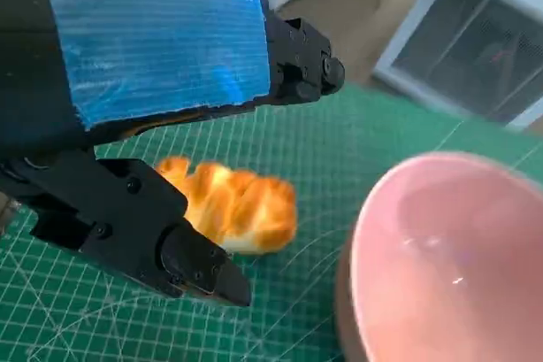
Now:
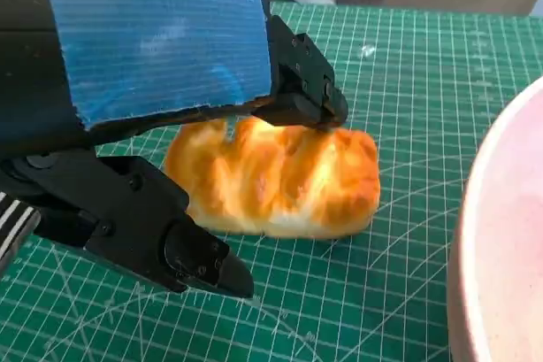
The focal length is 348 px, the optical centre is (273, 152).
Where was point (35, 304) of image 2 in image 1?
[9, 318]
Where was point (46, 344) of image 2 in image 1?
[27, 351]
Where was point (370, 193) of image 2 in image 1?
[290, 227]
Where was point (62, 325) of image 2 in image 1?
[40, 333]
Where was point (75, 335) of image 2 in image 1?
[55, 340]
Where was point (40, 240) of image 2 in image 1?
[2, 261]
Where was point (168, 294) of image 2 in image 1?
[136, 299]
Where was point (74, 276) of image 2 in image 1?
[46, 291]
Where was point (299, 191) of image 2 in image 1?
[246, 222]
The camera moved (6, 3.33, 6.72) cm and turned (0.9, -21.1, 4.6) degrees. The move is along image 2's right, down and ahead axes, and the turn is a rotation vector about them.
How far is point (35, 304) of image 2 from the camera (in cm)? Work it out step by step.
In image 1: (9, 318)
Lens distortion: small
With the camera's turn undone = (9, 318) rotated by (-0.9, 21.1, -4.6) degrees = (183, 309)
Shift in x = 183 - 35 = 148 px
Pixels from centre = 183 - 273 = -90 px
Depth = (focal length × move right - pixels from centre × move ahead) / shift = (348 × 6 - (-90) × 6.72) / 148 = (2088 - (-604.8)) / 148 = 2692.8 / 148 = 18.2 cm
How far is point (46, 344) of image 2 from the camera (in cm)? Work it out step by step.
In image 1: (27, 351)
Lens distortion: small
With the camera's turn undone = (27, 351) rotated by (-0.9, 21.1, -4.6) degrees = (197, 339)
Shift in x = 197 - 46 = 151 px
Pixels from centre = 197 - 273 = -76 px
Depth = (focal length × move right - pixels from centre × move ahead) / shift = (348 × 6 - (-76) × 6.72) / 151 = (2088 - (-510.72)) / 151 = 2598.72 / 151 = 17.2 cm
